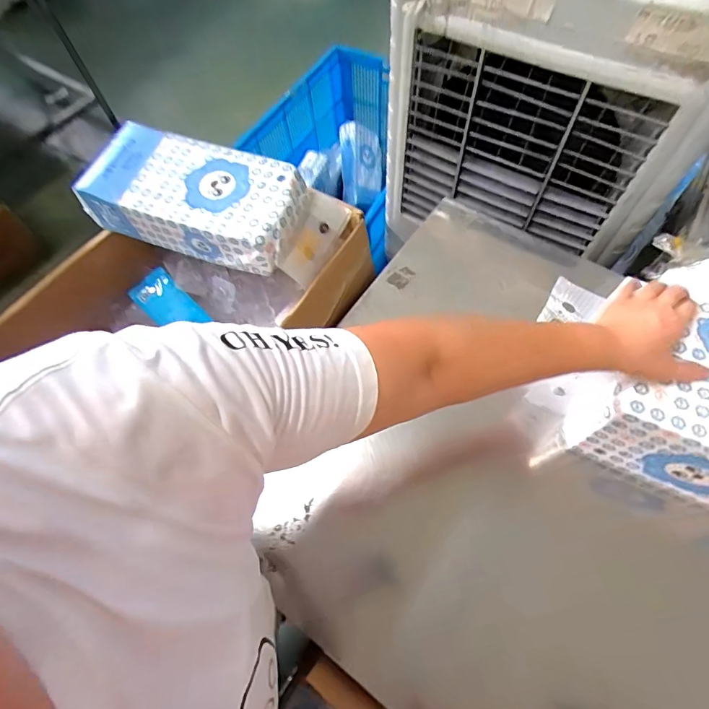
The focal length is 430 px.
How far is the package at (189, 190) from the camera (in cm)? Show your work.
Endpoints: (86, 169), (297, 228)
Actual size ≈ 35.3 cm
Size in pixels = √((297 - 86)² + (228 - 169)²) = 219 px
Distance = focal length × actual size / size in pixels = 430 × 35.3 / 219 = 69.3 cm
